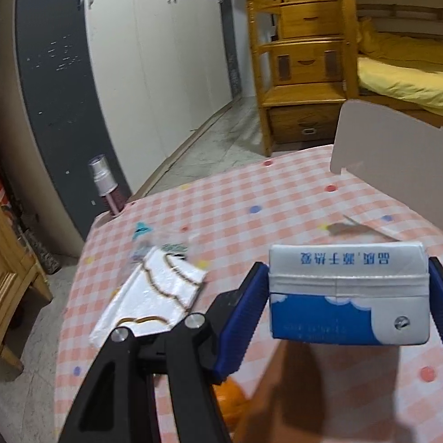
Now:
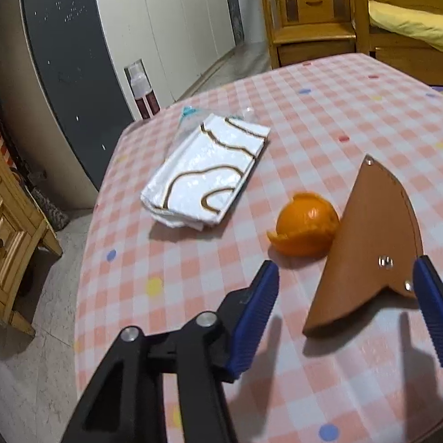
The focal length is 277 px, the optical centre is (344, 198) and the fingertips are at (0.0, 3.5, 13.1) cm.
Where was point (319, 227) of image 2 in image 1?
[223, 414]
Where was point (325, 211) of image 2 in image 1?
[231, 400]
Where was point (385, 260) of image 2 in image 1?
out of view
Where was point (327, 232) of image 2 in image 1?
[232, 418]
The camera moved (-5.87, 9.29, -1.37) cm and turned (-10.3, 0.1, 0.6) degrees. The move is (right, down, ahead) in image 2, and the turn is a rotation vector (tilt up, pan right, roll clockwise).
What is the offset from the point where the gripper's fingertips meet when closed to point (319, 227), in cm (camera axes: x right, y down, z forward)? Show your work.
In image 1: (223, 414)
Lens distortion: too large to triangulate
Depth ≈ 15.2 cm
Right of the camera = (x - centre x) × depth / focal length = (319 - 344) × 15.2 / 277 = -1.4 cm
Down from the camera = (y - centre y) × depth / focal length = (227 - 198) × 15.2 / 277 = 1.6 cm
From the fingertips = (right, down, depth) - fingertips = (-1.4, 1.6, 15.2) - (0.0, 3.5, 13.1) = (-1.4, -1.9, 2.1) cm
Would the fingertips close on that exact spot? no
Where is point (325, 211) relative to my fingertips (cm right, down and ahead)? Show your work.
In image 1: (231, 400)
Lens distortion: too large to triangulate
Depth ≈ 16.0 cm
Right of the camera = (x - centre x) × depth / focal length = (325 - 344) × 16.0 / 277 = -1.1 cm
Down from the camera = (y - centre y) × depth / focal length = (211 - 198) × 16.0 / 277 = 0.8 cm
From the fingertips = (right, down, depth) - fingertips = (-1.1, 0.8, 16.0) - (0.0, 3.5, 13.1) = (-1.1, -2.7, 2.9) cm
Would the fingertips close on that exact spot? no
